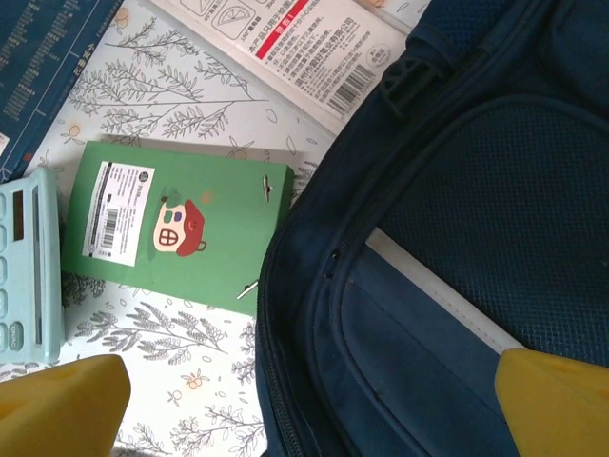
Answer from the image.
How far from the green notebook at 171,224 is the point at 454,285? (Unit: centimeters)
16.5

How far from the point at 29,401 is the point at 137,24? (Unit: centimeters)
28.2

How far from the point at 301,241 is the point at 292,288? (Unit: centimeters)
2.5

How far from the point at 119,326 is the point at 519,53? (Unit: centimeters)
28.3

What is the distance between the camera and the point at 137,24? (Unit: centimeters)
27.1

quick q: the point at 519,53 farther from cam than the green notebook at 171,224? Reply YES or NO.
NO

